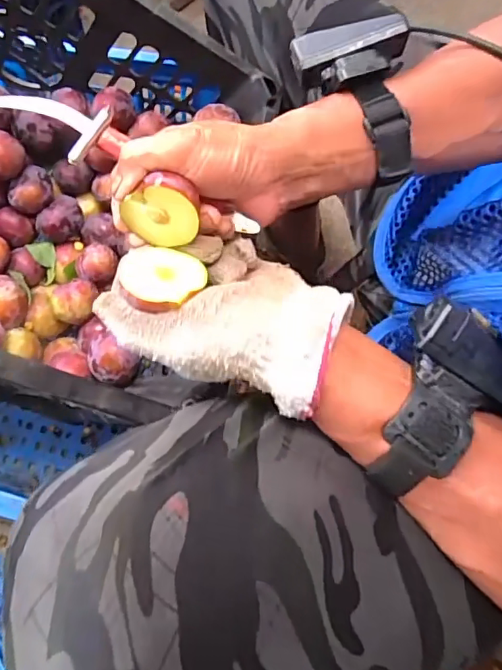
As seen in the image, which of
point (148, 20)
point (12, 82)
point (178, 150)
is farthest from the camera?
point (12, 82)

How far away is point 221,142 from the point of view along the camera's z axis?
0.908 feet

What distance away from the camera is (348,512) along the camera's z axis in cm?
30.5

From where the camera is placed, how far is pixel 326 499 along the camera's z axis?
0.30 meters

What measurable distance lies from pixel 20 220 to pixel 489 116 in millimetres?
446

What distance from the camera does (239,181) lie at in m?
0.29

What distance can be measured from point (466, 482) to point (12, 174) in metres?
0.46

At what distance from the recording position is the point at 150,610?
243 millimetres

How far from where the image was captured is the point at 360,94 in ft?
0.97

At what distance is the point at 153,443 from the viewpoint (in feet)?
0.99

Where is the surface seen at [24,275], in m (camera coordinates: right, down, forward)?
(-0.252, -0.065, 0.510)

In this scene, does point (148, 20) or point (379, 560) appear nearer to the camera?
point (379, 560)

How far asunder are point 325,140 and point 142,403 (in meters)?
0.21

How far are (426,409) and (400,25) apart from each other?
0.23 meters

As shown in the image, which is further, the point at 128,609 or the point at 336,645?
the point at 336,645

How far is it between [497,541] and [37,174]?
1.549 ft

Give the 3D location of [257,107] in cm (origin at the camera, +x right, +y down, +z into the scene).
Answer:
(0.7, -22.7, 45.8)

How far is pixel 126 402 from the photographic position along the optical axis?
13.22 inches

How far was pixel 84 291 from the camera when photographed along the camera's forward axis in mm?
487

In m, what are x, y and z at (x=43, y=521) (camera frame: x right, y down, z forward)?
(-0.102, 0.085, 0.251)

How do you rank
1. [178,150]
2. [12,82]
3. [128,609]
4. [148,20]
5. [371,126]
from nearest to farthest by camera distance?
[128,609], [178,150], [371,126], [148,20], [12,82]

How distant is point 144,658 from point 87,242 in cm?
39.7
